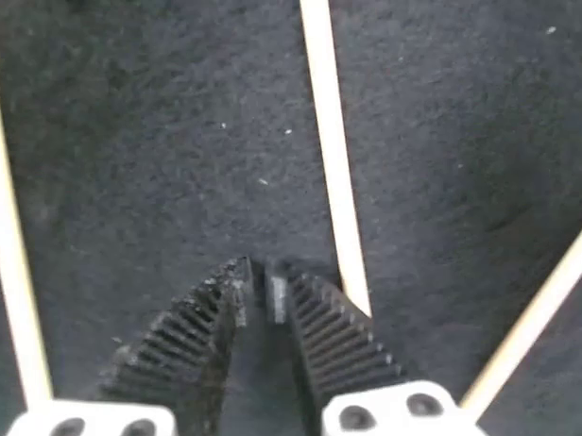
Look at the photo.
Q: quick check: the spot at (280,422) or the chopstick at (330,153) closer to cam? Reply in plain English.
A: The chopstick at (330,153) is closer.
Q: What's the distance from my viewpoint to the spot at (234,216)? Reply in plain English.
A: 118 mm.
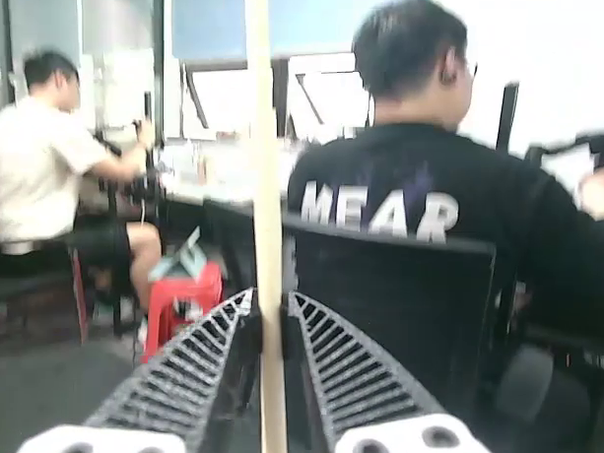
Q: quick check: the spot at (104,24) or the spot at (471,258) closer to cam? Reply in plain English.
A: The spot at (471,258) is closer.
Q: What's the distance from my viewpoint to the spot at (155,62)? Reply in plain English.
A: 2764 mm.
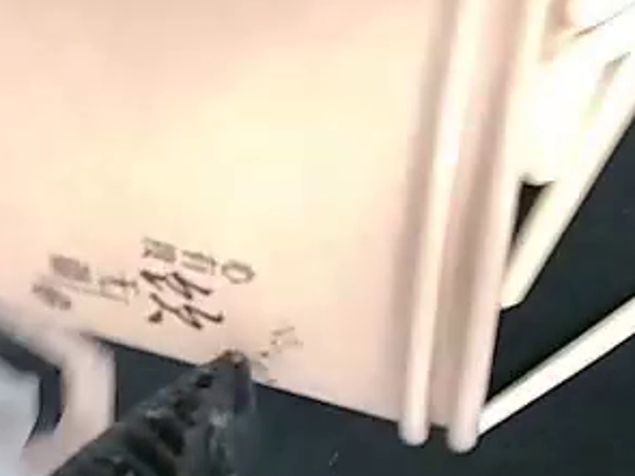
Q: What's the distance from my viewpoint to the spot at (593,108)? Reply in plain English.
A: 171 mm.
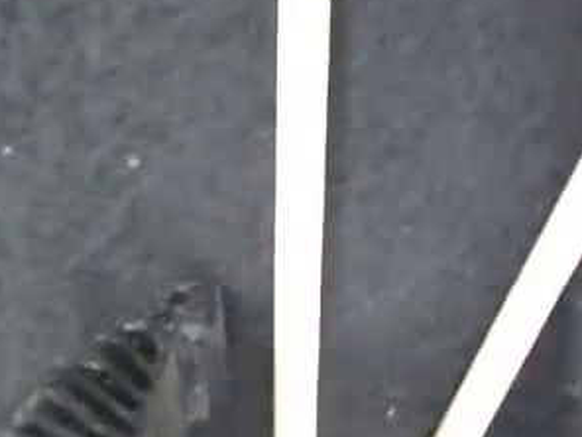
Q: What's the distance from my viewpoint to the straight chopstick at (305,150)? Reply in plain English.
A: 111 mm.
